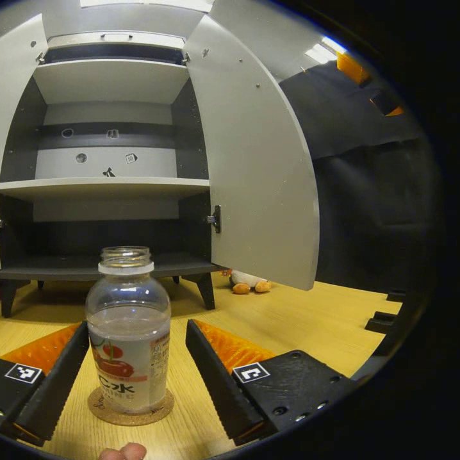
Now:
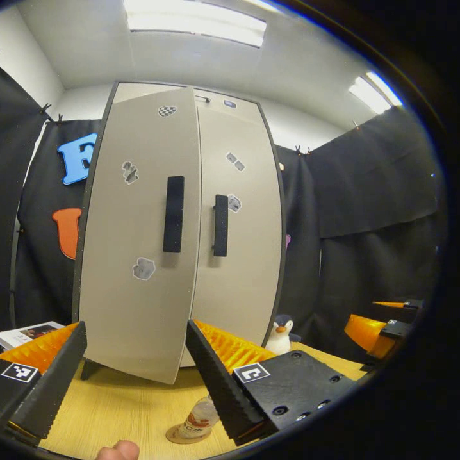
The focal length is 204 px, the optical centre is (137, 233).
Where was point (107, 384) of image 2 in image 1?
[33, 323]
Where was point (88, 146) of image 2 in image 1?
hidden
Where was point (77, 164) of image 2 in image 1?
hidden
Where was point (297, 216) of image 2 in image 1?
hidden
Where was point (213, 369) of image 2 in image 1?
on the gripper
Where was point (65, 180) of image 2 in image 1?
hidden
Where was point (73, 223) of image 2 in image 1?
hidden
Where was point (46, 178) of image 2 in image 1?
out of view
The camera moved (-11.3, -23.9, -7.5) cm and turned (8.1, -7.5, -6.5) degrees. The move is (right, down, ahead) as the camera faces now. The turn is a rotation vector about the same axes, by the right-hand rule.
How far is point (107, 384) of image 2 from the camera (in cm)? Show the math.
Same point in image 1: (33, 323)
Lens distortion: too large to triangulate
Depth ≈ 41.8 cm
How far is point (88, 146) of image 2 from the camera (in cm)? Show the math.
Same point in image 1: hidden, so can't triangulate
Depth ≈ 105.8 cm
